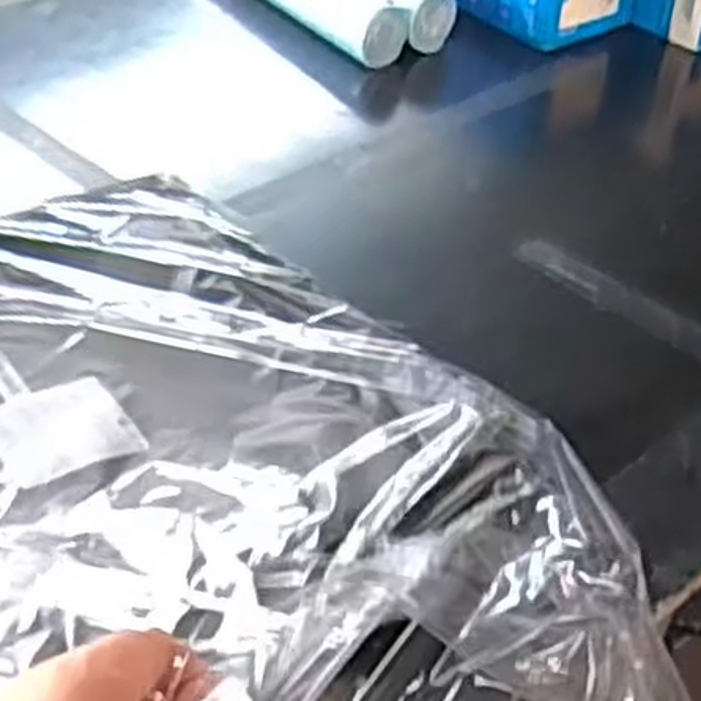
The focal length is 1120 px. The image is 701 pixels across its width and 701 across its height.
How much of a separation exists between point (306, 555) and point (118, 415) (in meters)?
0.294

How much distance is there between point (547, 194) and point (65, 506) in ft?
2.450

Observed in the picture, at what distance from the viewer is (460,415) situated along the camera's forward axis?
2.338 feet

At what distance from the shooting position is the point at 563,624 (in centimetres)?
71.2

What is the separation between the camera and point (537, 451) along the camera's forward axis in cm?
79.8

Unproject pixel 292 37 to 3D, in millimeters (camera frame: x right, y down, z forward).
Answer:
(-79, -425, 1592)

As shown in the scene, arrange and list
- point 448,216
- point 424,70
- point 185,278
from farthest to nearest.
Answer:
point 424,70 > point 448,216 > point 185,278

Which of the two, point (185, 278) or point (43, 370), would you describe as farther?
point (185, 278)

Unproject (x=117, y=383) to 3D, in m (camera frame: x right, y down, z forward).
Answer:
(-0.185, 0.027, 0.895)

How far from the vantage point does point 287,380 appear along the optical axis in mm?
896

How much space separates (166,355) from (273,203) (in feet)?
1.193

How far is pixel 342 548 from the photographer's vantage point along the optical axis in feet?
2.048

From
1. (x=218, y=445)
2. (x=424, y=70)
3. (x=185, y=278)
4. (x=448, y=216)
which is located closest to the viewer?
(x=218, y=445)

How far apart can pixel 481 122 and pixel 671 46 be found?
359 millimetres

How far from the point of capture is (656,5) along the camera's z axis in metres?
1.608

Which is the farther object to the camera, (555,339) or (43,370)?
(555,339)

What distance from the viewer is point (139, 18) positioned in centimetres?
159.8

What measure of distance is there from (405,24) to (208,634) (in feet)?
3.464

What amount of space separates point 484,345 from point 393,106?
2.076 ft

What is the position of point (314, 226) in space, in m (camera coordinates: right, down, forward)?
(-0.037, -0.127, 1.182)

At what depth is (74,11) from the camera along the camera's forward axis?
1593mm

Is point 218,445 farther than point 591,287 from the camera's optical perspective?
No

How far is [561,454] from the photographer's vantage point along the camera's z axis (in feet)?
2.589
